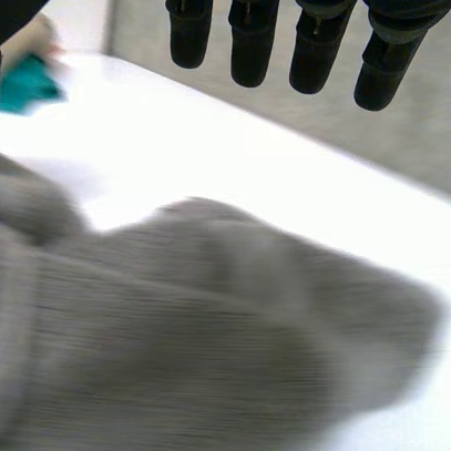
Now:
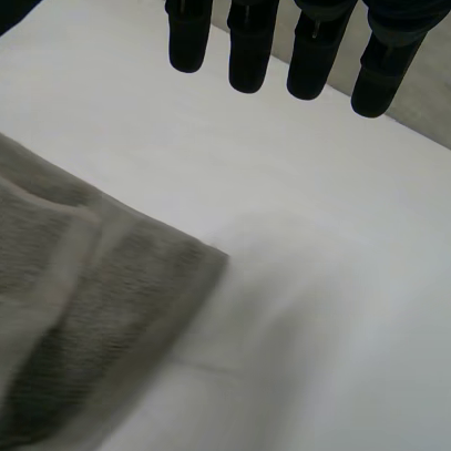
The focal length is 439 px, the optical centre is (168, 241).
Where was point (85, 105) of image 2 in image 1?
[163, 208]
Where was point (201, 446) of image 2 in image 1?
out of view
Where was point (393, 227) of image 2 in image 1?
out of view
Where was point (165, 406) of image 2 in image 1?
out of view
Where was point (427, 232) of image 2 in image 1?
out of view
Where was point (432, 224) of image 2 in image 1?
out of view
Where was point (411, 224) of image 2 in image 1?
out of view
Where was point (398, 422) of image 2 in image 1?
out of view
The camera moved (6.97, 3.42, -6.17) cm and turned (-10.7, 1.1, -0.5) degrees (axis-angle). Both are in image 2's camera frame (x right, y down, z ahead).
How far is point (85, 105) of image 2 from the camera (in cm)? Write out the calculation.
Match in image 1: (163, 208)
Lens distortion: small
Without the rotation = (163, 208) rotated by (10.7, -1.1, 0.5) degrees = (155, 123)
Parallax in x = 155 − 85 = 70 px
Pixels from centre = 155 − 168 = -13 px
Depth = (focal length × move right − pixels from centre × move ahead) ÷ parallax = (439 × 6.97 − (-13) × (-6.17)) ÷ 70 = (3059.83 − 80.21) ÷ 70 = 2979.62 ÷ 70 = 42.6 cm
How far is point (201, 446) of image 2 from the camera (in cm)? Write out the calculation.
Match in image 1: out of view, so can't triangulate
Depth ≈ 19.9 cm
